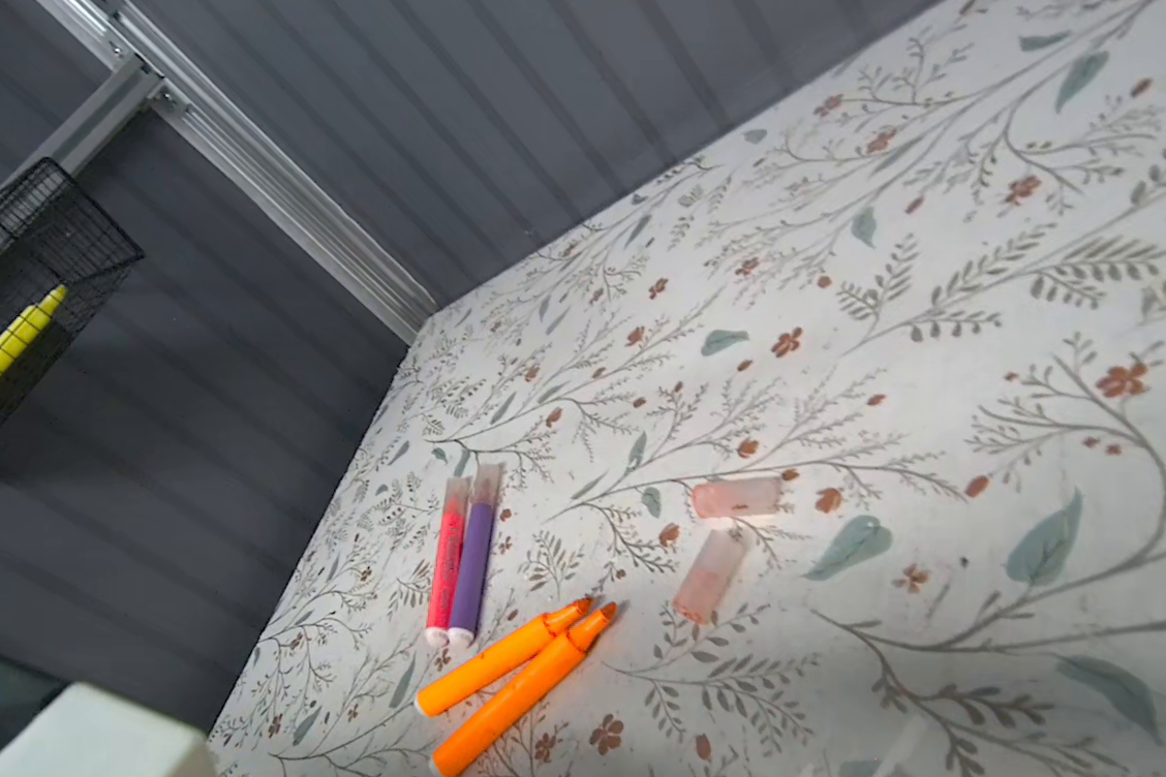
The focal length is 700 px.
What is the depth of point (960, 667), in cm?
21.2
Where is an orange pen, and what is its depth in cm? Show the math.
Location: (564, 654)
Endpoints: (437, 771), (615, 606)
Size in pixels = sqrt((615 - 437)**2 + (771 - 606)**2) = 243 px
Real size ~ 11.8 cm
Depth = focal length * real size / size in pixels = 700 * 11.8 / 243 = 34.0 cm
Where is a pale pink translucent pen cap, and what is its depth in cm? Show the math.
Location: (723, 551)
Endpoints: (688, 619), (730, 531)
Size in pixels = sqrt((730 - 688)**2 + (619 - 531)**2) = 98 px
Real size ~ 3.9 cm
Depth = focal length * real size / size in pixels = 700 * 3.9 / 98 = 27.9 cm
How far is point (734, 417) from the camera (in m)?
0.348
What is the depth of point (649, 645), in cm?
30.8
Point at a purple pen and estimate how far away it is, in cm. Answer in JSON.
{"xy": [468, 597], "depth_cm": 41.6}
